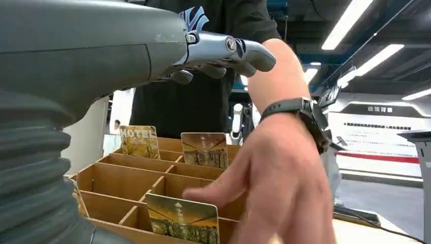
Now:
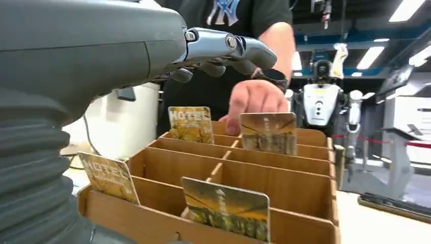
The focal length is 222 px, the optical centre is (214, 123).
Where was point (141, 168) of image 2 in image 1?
[89, 183]
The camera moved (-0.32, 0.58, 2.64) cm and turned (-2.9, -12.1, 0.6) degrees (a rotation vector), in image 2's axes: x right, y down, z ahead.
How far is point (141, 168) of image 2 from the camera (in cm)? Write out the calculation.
Same point in image 1: (89, 183)
Lens distortion: small
With the camera's turn undone = (89, 183) rotated by (2.9, 12.1, -0.6) degrees = (146, 167)
Disparity in x = 146 - 141 = 5 px, too small to triangulate
Depth ≈ 26.0 cm
